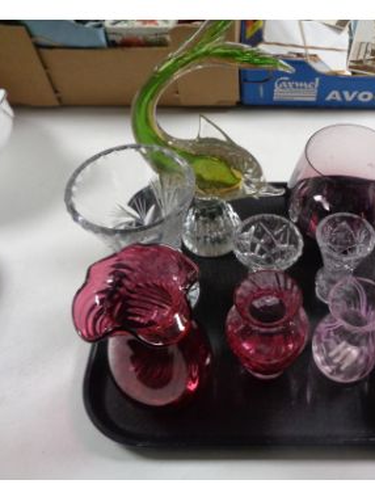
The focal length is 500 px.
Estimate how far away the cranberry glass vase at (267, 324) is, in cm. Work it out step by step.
Edge pixels: (267, 270), (267, 378)
True span ≈ 8.0 cm
Span in the image = 378 - 270 = 108 px
Distance = focal length * true span / span in the image = 500 * 8.0 / 108 = 37.0 cm
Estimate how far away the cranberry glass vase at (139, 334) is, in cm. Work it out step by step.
Edge pixels: (145, 243), (145, 406)
True span ≈ 11.8 cm
Span in the image = 406 - 243 = 163 px
Distance = focal length * true span / span in the image = 500 * 11.8 / 163 = 36.2 cm
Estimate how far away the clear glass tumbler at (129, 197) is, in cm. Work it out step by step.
Edge pixels: (64, 193), (195, 193)
True span ≈ 11.1 cm
Span in the image = 195 - 64 = 131 px
Distance = focal length * true span / span in the image = 500 * 11.1 / 131 = 42.4 cm
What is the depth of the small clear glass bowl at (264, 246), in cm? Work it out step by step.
Edge pixels: (234, 243), (304, 243)
True span ≈ 6.5 cm
Span in the image = 304 - 234 = 70 px
Distance = focal length * true span / span in the image = 500 * 6.5 / 70 = 46.4 cm
